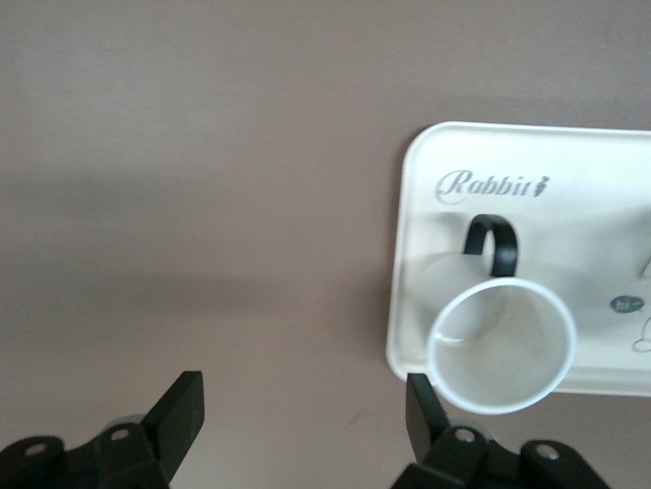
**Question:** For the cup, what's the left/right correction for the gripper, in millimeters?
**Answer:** right by 157

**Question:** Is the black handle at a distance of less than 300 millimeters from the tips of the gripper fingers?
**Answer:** Yes

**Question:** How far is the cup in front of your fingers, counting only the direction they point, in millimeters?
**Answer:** 166

